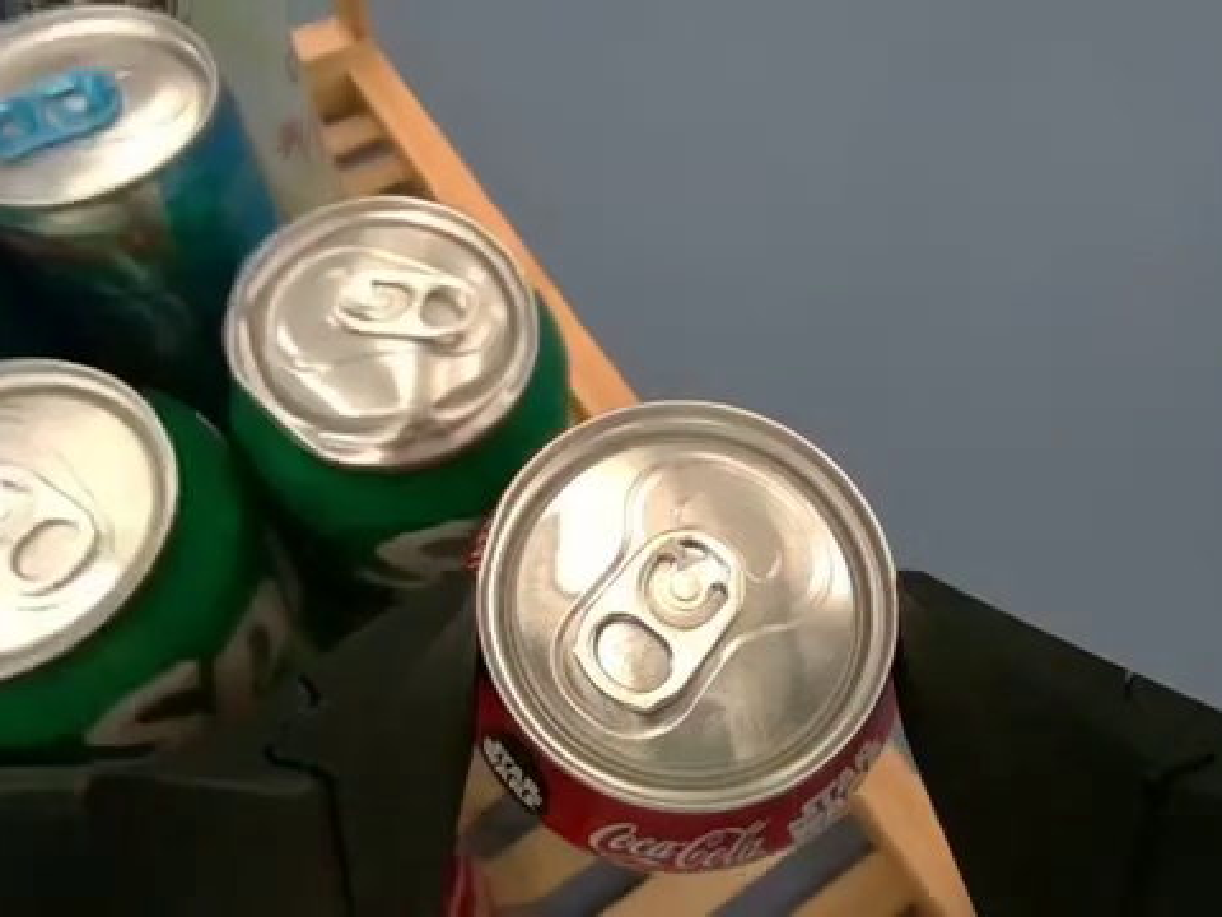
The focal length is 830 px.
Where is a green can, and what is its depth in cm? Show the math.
Location: (390, 332)
Edge pixels: (276, 493), (510, 258)
Size in the image = sqrt((510 - 276)^2 + (493 - 258)^2) = 332 px
Physical size: about 5.8 cm
Distance from the camera = focal length * physical size / size in the image = 830 * 5.8 / 332 = 14.5 cm
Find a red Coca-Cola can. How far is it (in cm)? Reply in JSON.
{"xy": [686, 597], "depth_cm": 10.3}
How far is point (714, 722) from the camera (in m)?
0.098
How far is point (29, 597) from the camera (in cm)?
12.0
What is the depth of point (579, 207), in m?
0.328
